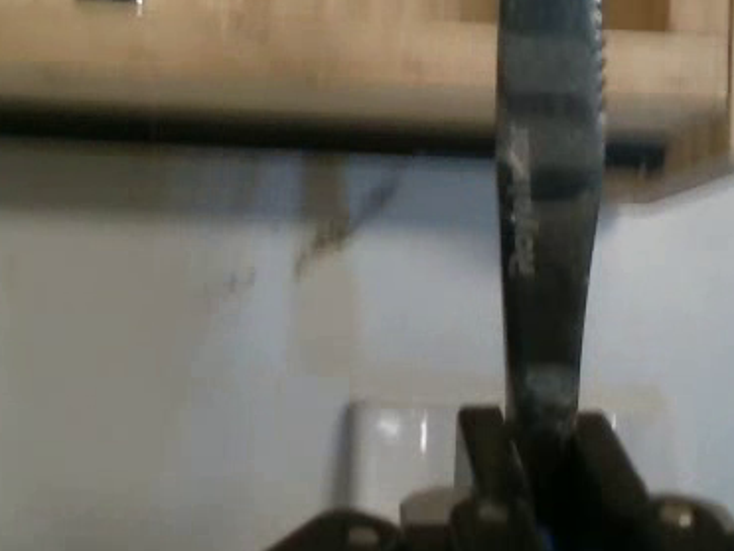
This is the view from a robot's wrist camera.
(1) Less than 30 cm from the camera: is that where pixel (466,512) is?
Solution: Yes
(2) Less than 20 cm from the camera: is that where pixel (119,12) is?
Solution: No
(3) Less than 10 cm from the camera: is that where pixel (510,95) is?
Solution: No
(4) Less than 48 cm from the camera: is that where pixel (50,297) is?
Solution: Yes
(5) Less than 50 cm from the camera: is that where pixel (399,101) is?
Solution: Yes
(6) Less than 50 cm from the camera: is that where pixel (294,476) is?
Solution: Yes
